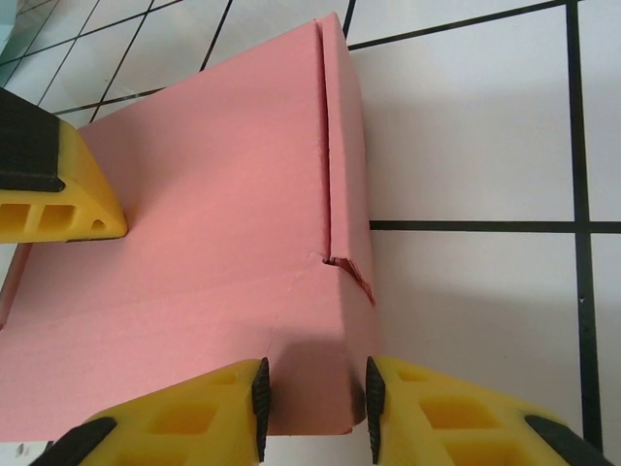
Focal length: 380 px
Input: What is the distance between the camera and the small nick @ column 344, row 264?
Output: 4.0 inches
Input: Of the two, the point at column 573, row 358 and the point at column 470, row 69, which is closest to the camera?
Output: the point at column 573, row 358
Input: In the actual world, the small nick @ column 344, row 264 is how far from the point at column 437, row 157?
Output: 2.8 inches
